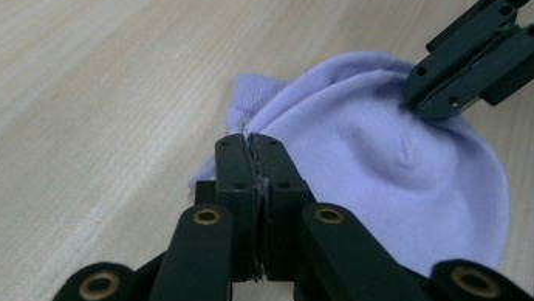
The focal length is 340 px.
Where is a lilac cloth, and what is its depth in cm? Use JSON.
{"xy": [409, 171], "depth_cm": 11.4}
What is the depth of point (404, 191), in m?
0.12
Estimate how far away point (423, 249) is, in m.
0.11
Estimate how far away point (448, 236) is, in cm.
10.9
